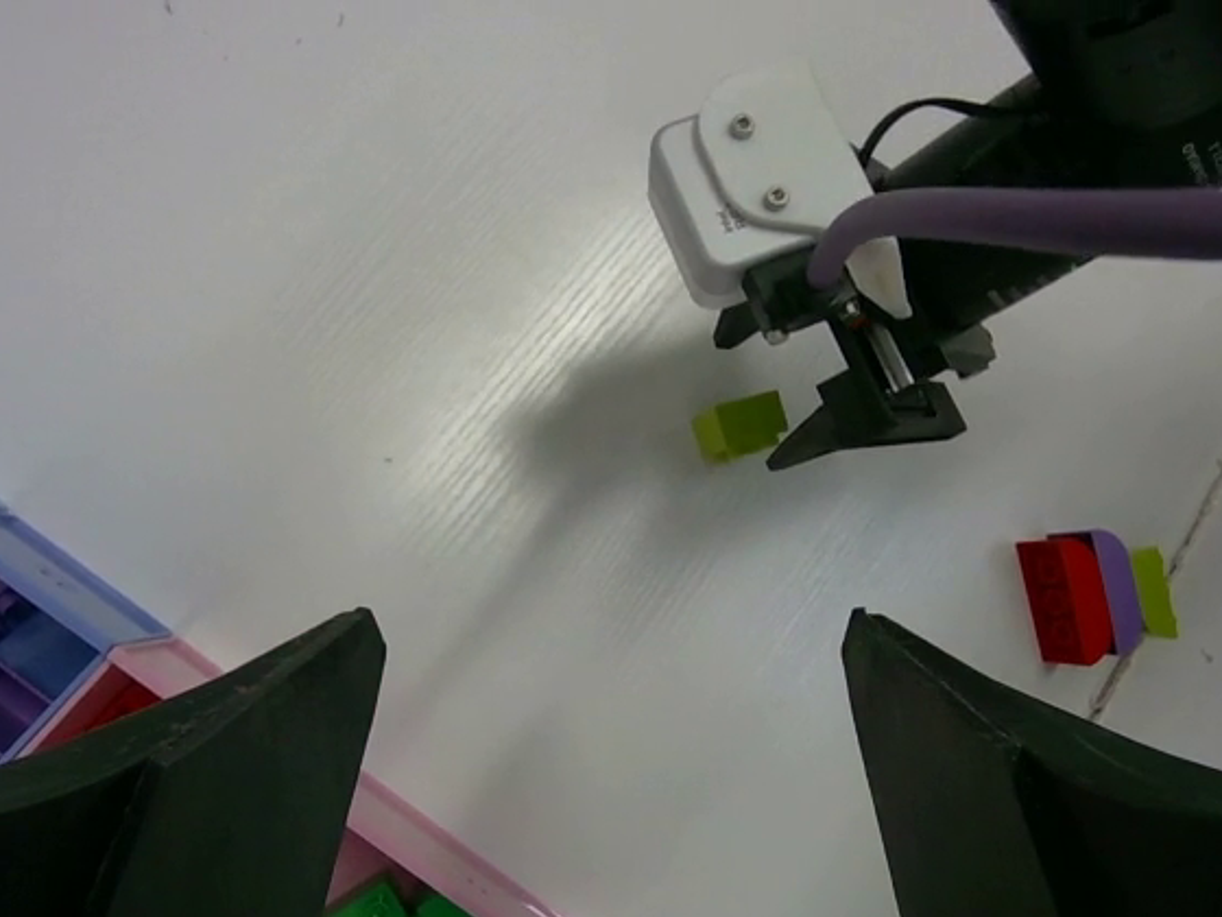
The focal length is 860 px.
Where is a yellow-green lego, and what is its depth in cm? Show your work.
Position in the image: (738, 426)
Edges: (696, 441), (784, 415)
Apparent size = sqrt((784 - 696)^2 + (441 - 415)^2) = 92 px
True size ≈ 4.1 cm
Distance = focal length * true size / apparent size = 860 * 4.1 / 92 = 38.3 cm
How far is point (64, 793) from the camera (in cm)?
7.3
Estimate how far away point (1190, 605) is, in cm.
46.3
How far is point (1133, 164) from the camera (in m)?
0.220
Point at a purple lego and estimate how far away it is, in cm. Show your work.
Position in the image: (1122, 590)
Edges: (1084, 532), (1141, 642)
Apparent size = sqrt((1141 - 1084)^2 + (642 - 532)^2) = 124 px
True size ≈ 6.2 cm
Distance = focal length * true size / apparent size = 860 * 6.2 / 124 = 43.0 cm
